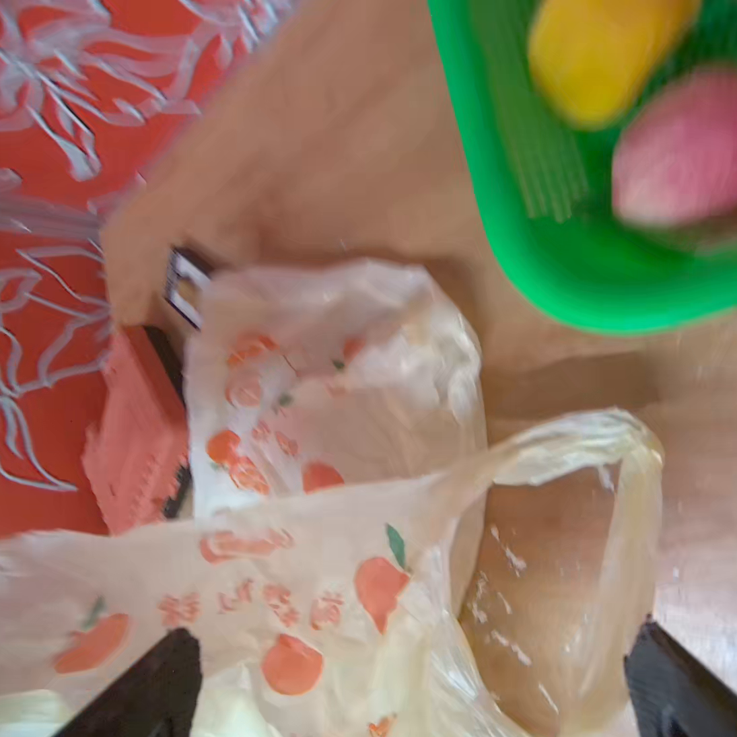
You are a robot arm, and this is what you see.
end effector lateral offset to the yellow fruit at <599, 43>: 8 centimetres to the right
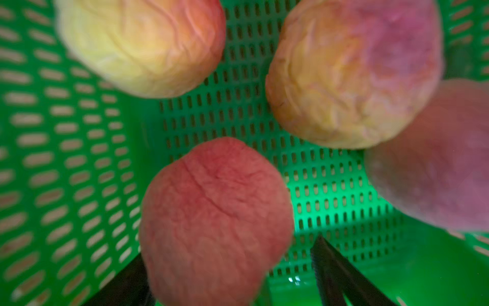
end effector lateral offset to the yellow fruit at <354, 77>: 4 centimetres to the right
